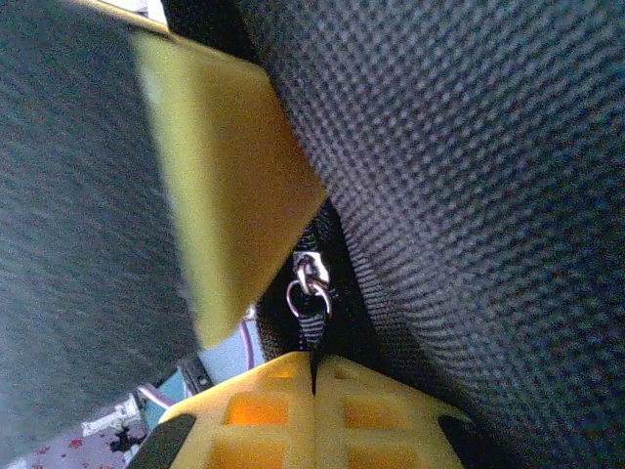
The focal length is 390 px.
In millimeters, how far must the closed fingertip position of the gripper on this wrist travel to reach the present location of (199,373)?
575

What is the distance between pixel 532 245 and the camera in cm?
4.7

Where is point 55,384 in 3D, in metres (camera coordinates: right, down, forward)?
(-0.027, 0.016, 0.040)

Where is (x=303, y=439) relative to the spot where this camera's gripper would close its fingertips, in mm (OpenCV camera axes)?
(-2, -3, -36)

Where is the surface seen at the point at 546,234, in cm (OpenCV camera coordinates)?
(2.9, 0.0, 4.7)

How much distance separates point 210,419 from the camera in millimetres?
62

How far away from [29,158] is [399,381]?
0.075 m

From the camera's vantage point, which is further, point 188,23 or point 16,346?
point 188,23

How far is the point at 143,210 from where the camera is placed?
39mm

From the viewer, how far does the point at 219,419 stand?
63 mm

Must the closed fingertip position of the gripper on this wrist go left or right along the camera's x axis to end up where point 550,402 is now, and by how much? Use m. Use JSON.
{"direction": "right", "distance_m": 0.031}

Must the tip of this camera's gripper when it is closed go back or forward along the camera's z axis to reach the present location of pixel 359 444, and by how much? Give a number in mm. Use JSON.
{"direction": "back", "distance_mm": 37}

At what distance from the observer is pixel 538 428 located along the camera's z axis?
0.052m

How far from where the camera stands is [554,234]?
4.7 cm

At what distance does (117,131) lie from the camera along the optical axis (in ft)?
0.120

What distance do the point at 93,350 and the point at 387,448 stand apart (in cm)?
4.4

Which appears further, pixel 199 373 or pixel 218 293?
pixel 199 373

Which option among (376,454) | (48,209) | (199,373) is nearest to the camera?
(48,209)

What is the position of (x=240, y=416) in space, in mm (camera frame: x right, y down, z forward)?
(-13, 33, 70)

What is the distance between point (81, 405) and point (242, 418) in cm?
3.4

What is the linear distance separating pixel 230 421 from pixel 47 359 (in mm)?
41

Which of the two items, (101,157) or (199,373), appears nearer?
(101,157)

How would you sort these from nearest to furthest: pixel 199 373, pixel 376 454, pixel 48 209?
pixel 48 209 → pixel 376 454 → pixel 199 373

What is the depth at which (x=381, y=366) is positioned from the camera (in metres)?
0.088

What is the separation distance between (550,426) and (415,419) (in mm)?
19

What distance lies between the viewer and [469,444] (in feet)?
0.184
